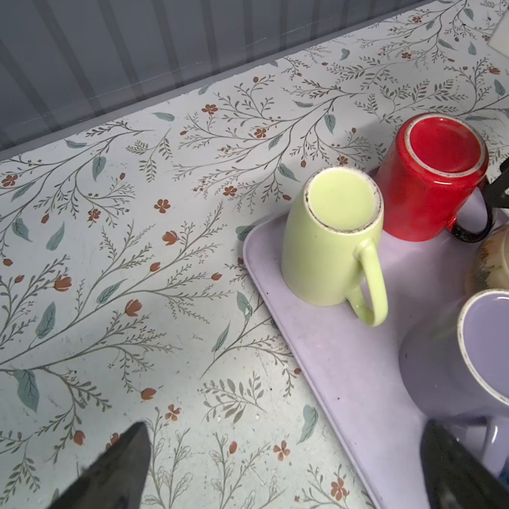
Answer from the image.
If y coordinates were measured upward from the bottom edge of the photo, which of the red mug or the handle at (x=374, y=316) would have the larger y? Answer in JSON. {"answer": "the red mug"}
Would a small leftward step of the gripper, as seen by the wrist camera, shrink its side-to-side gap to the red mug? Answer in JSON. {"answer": "no"}
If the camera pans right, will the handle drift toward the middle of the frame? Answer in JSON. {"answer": "yes"}
